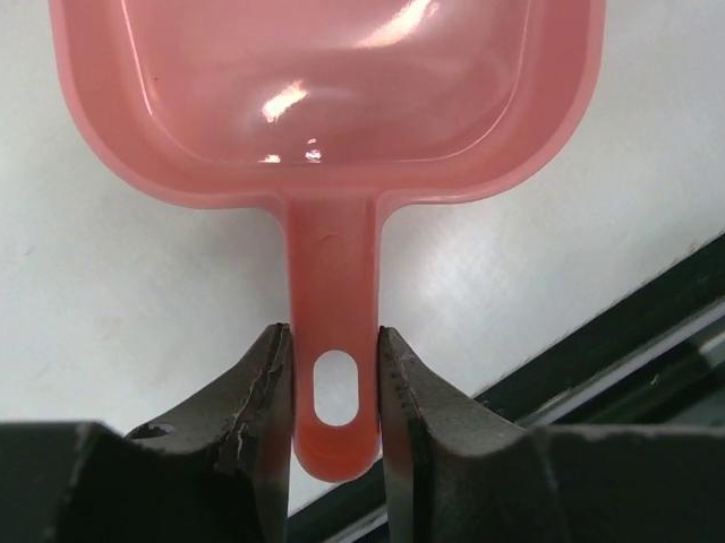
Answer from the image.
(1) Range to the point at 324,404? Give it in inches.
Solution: roughly 5.7 in
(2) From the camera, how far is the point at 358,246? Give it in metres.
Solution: roughly 0.127 m
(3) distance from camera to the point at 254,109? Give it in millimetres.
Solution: roughly 151 mm
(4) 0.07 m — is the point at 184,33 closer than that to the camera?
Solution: nope
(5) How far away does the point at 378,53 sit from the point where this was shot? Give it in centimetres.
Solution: roughly 14.7 cm
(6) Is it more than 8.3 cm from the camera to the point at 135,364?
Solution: yep
